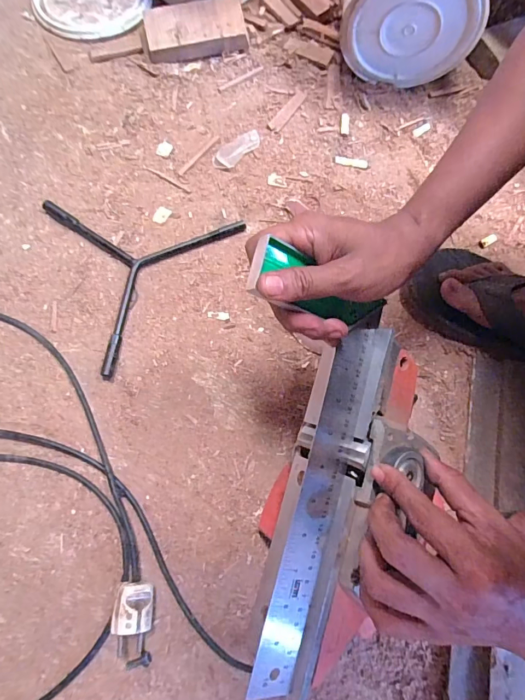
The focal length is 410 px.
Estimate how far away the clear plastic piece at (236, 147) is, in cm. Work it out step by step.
Endpoints: (215, 166), (257, 132)
Real span ≈ 7.4 cm
Apparent span = sqrt((257 - 215)^2 + (166 - 132)^2) = 54 px
Distance = focal length * real span / apparent span = 410 * 7.4 / 54 = 56.2 cm
